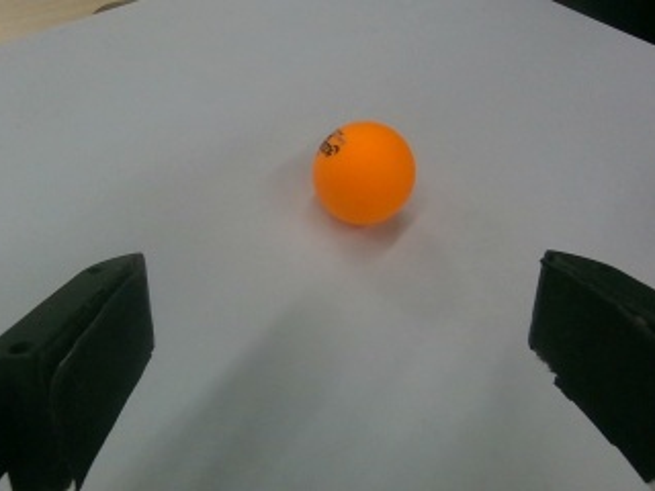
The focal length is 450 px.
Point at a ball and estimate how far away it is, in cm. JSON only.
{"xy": [363, 172], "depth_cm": 16.0}
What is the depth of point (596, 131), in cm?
24.4
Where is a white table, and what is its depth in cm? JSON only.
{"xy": [119, 154], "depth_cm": 19.6}
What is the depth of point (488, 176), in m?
0.214
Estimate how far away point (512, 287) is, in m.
0.178
